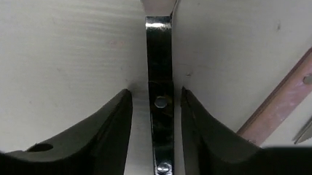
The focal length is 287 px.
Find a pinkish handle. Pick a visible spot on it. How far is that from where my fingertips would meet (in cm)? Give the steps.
Where the fingertips would meet: pixel (156, 96), depth ≈ 14.9 cm
Pinkish handle: pixel (285, 97), depth ≈ 14.2 cm
Ahead = object depth − fingertip depth = 14.2 − 14.9 = -0.7 cm
Right of the fingertips ≈ 6.5 cm
Down from the fingertips ≈ 0.0 cm
Distance = √(ahead² + right² + down²) = √((-0.7)² + 6.5² + 0.0²) = 6.5 cm
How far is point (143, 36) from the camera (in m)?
0.135
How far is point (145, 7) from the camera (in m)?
0.126
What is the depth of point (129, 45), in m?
0.138
